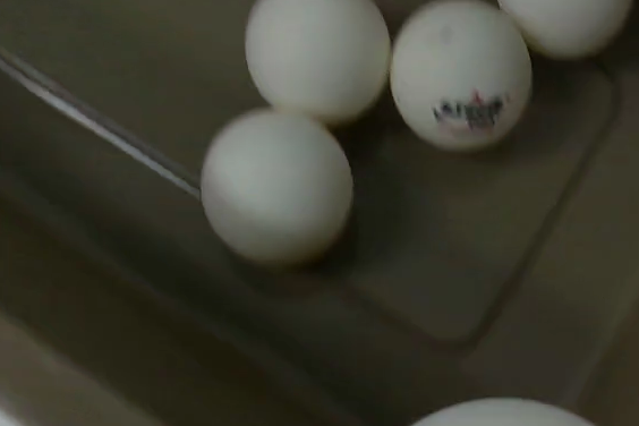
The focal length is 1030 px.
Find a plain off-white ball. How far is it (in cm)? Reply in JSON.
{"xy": [273, 171], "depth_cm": 25.5}
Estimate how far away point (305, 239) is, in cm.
26.1
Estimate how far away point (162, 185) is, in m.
0.291
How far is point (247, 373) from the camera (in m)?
0.278
